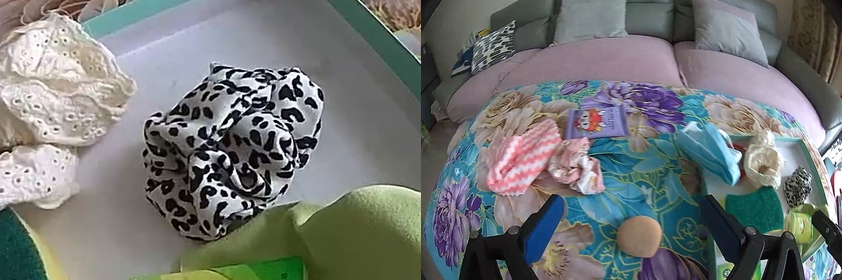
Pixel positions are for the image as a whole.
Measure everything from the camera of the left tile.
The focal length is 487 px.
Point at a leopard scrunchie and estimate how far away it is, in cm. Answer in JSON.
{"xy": [235, 154], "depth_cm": 19.1}
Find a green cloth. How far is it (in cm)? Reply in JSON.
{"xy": [391, 255], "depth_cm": 13.4}
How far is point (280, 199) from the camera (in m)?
0.202
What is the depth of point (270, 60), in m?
0.248
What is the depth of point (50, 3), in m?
0.318
